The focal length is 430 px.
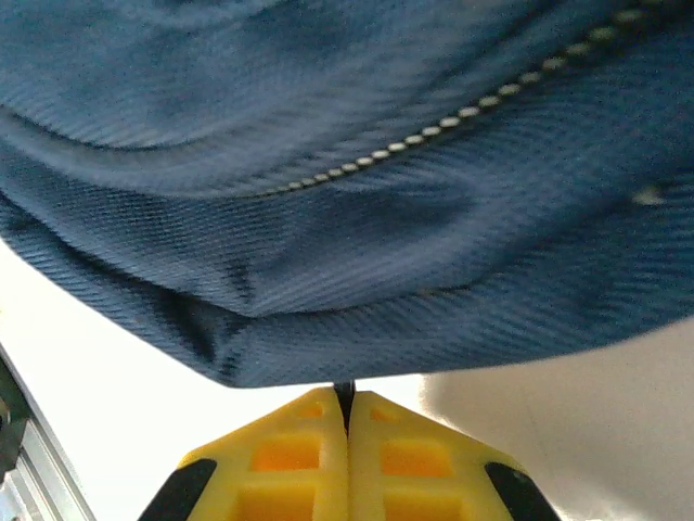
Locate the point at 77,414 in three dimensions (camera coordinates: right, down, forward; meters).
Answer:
(-0.138, 0.079, 0.218)

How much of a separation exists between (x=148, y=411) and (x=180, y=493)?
14.4 cm

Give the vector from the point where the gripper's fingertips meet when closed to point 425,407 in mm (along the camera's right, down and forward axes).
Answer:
(20, 5, 18)

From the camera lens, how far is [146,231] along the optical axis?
0.112 metres

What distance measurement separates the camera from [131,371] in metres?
0.187

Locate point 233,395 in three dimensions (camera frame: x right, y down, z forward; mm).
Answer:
(-40, 48, 152)

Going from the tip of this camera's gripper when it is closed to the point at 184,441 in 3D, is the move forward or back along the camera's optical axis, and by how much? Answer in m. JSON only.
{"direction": "forward", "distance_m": 0.075}

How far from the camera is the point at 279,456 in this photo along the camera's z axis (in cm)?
7.3

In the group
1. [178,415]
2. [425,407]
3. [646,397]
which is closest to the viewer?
[646,397]

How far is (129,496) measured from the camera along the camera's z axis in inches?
7.60

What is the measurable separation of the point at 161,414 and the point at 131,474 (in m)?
0.041

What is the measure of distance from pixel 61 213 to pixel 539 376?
0.134m

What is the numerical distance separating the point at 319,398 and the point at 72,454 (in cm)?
20.9

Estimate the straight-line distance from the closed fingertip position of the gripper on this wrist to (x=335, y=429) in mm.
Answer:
21

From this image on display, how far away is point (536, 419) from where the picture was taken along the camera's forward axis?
0.318ft

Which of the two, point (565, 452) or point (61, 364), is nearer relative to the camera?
point (565, 452)

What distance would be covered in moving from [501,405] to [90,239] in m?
0.117

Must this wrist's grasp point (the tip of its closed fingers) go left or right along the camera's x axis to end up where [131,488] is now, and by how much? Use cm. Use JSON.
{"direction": "left", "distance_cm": 9.8}

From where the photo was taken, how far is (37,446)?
0.246 meters

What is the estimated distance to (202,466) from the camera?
62mm

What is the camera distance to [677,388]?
0.271ft

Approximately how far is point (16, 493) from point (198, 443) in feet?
0.626

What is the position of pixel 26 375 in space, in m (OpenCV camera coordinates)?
(-0.190, 0.068, 0.252)

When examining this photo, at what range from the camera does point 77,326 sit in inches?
8.42

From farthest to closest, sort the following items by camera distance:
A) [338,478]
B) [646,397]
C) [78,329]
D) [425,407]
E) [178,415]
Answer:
[78,329]
[178,415]
[425,407]
[646,397]
[338,478]

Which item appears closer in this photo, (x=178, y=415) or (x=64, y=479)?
(x=178, y=415)

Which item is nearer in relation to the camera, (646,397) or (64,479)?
(646,397)
